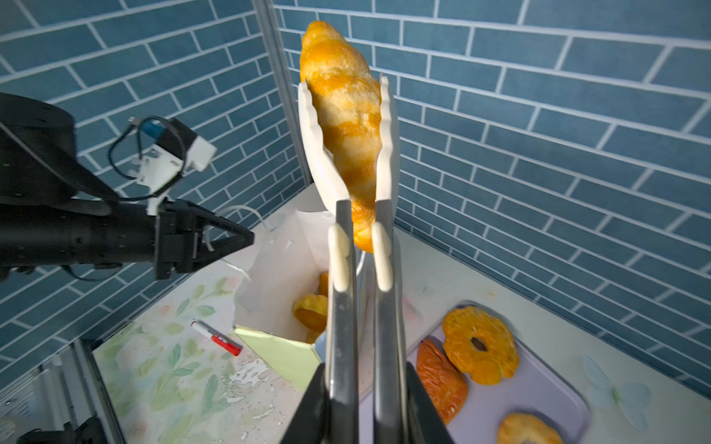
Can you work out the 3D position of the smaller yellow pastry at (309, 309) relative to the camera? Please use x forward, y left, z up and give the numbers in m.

(0.477, 0.099, -0.137)

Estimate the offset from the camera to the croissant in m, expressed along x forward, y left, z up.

(0.153, 0.010, 0.083)

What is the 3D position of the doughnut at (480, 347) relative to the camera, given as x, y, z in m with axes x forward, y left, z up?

(0.506, -0.239, -0.217)

